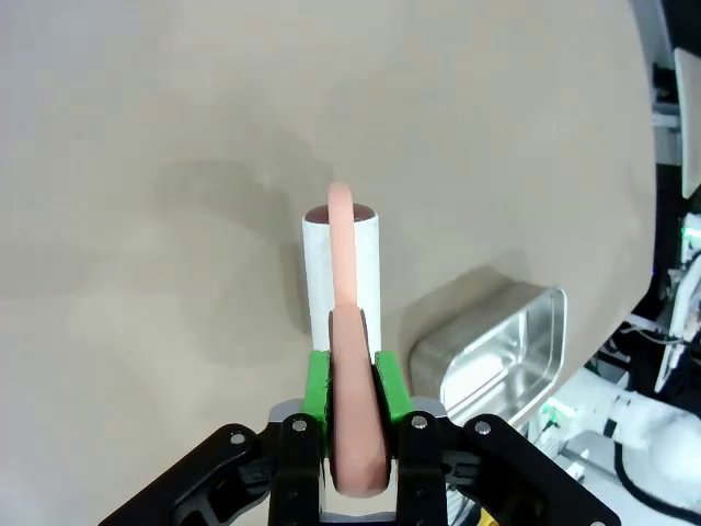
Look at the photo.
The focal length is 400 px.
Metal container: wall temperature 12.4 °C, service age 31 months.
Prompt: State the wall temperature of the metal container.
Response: 12.4 °C

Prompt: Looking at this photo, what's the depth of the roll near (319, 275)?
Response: 21.1 cm.

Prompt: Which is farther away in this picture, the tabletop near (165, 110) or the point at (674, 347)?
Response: The point at (674, 347).

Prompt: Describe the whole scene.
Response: A black gripper with green finger pads holds a pinkish tool over a beige tabletop with a curved edge. A white cylinder with a brown top stands beneath the tool, and a shiny metal container sits to the right. Beyond the table edge there is white robotic equipment with cables against a dark background.

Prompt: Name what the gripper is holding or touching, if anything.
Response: A pinkish tool with a thick handle

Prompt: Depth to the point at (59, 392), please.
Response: 20.6 cm.

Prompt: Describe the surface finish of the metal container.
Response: Shiny and reflective

